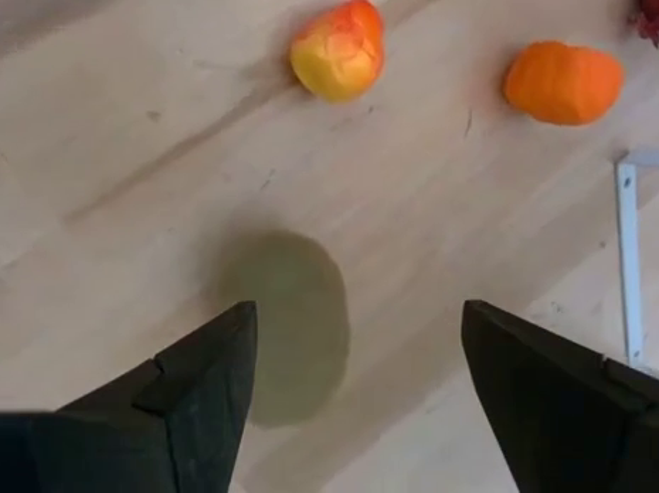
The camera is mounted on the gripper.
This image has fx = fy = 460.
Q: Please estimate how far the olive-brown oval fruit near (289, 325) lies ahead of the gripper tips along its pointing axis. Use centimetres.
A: 7.7
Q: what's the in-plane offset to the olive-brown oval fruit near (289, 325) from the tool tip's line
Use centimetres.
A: 2.1 left, 4.8 down
